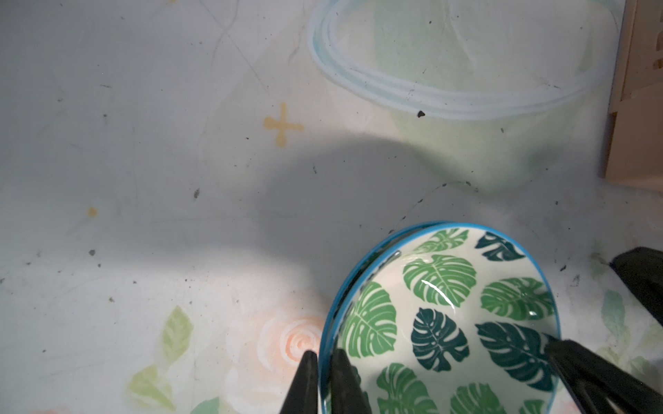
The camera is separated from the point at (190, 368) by 0.142 m.
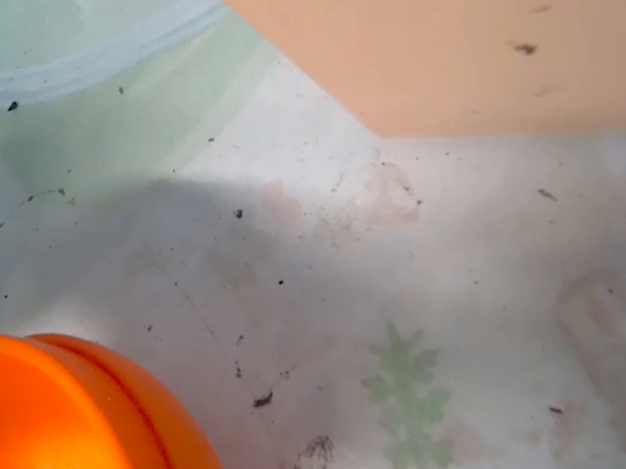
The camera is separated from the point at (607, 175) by 0.153 m.
